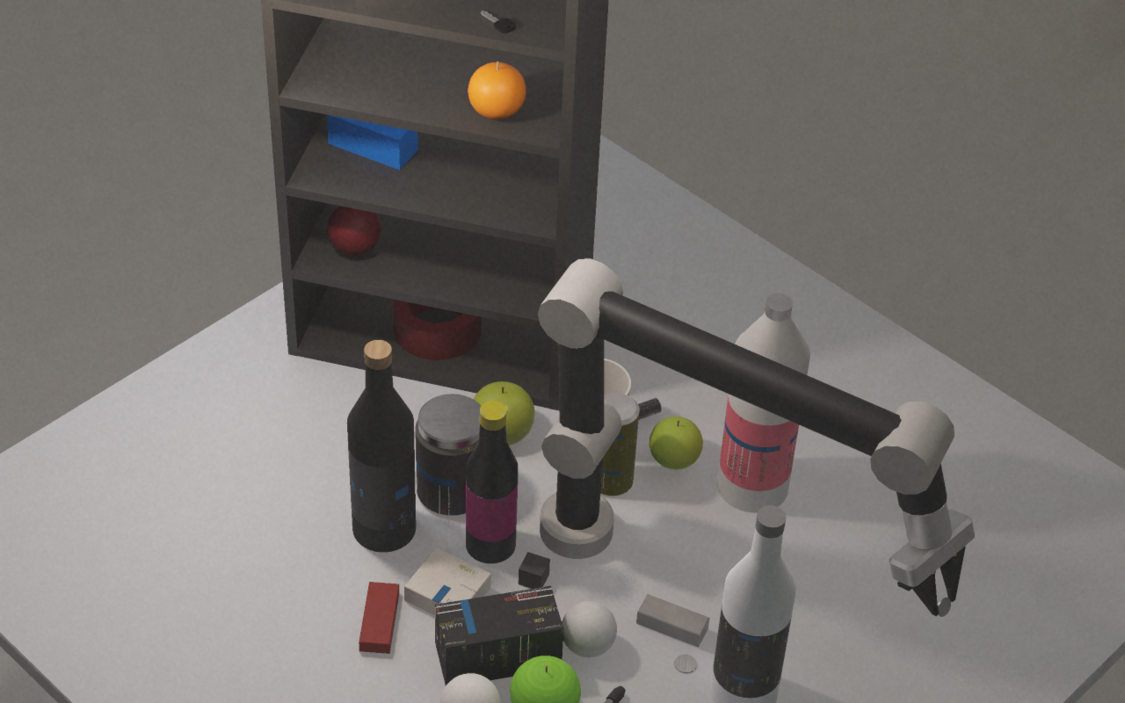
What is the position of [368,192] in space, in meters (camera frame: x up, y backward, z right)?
(0.190, -2.574, -0.232)

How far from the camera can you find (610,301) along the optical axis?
7.528ft

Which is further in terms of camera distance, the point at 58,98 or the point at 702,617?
the point at 58,98

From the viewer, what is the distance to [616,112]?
4.535 meters

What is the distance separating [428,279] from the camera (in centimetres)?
267.1

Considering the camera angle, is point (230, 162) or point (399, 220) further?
point (230, 162)

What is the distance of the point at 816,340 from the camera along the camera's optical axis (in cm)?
283.2

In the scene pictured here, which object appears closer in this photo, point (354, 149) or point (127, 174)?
point (354, 149)

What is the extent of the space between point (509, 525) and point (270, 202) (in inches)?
75.79

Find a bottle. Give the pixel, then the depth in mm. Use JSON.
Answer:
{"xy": [381, 458], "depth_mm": 2434}

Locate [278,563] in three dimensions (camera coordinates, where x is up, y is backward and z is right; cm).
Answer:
(-25.0, -253.2, -33.4)

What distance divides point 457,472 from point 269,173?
194.9 centimetres

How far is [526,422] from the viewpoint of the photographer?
2.641 meters

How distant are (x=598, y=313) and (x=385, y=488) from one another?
0.360m

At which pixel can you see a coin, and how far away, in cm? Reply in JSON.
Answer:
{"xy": [685, 663], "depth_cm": 244.7}

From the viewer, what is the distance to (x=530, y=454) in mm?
2670

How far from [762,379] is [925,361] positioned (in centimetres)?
61.4

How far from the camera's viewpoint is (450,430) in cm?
251.3

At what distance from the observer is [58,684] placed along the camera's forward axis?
239.9 cm
